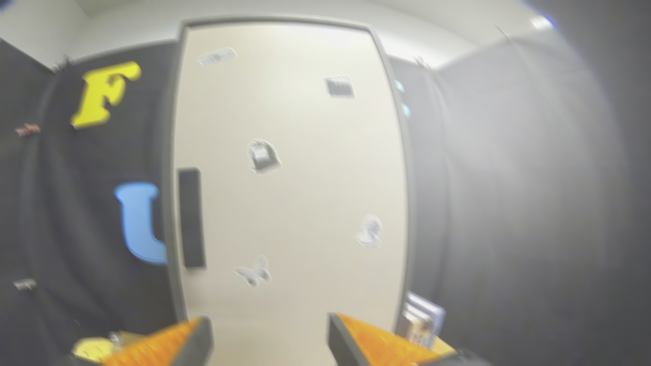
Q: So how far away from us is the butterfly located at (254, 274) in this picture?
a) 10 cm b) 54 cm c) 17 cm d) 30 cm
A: d
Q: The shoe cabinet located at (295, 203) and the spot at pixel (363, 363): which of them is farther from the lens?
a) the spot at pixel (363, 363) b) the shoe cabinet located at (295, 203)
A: b
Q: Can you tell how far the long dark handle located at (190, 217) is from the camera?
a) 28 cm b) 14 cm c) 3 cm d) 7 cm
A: a
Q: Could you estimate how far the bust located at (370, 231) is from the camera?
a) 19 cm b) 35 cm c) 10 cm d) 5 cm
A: b
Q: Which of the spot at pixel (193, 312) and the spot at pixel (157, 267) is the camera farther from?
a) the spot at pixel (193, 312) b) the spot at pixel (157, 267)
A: b
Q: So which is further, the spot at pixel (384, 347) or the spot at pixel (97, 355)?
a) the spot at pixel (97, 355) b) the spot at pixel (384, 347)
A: a
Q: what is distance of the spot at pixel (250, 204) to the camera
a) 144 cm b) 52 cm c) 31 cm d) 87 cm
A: c
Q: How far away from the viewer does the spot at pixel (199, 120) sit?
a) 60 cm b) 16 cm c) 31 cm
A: c
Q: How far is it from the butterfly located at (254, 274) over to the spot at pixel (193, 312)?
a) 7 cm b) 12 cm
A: b
